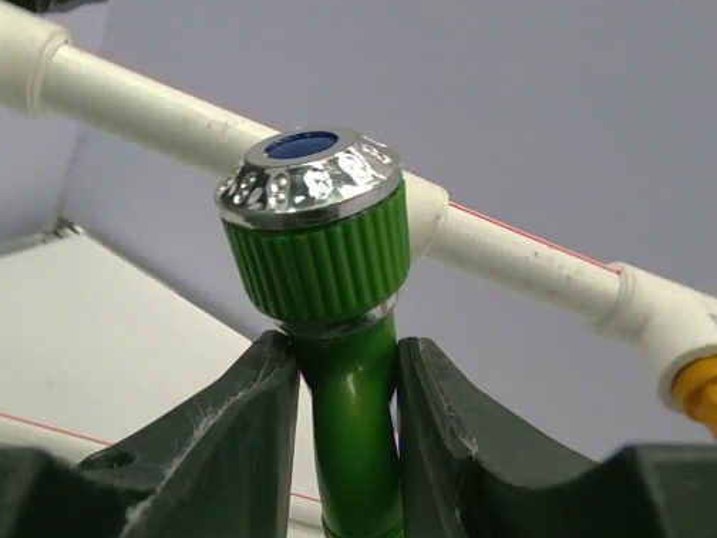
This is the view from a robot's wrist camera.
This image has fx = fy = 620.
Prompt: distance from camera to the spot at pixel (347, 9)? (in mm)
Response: About 660 mm.

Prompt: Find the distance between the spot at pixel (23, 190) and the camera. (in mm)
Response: About 799 mm.

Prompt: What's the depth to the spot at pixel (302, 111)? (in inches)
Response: About 28.1 in.

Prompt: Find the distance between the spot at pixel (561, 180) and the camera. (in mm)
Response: About 629 mm.

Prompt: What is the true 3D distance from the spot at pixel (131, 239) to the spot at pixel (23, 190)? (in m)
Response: About 0.148 m.

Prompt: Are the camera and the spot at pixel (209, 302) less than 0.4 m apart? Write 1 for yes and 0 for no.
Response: 0

